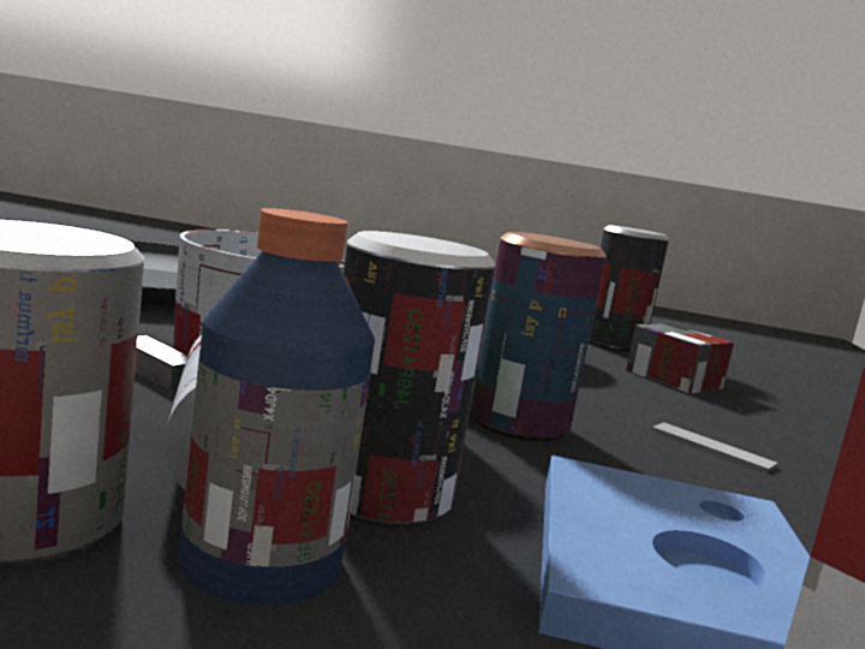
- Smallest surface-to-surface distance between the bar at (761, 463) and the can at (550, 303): 3 in
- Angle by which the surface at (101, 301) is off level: 90 degrees
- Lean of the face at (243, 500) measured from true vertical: 0 degrees
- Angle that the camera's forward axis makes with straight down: 78 degrees
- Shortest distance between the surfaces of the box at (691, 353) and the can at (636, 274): 2 in
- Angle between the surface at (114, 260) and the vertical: 47 degrees
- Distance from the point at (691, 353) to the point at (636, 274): 5 in
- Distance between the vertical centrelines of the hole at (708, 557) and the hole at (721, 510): 2 in
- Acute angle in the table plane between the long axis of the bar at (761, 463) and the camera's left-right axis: 41 degrees
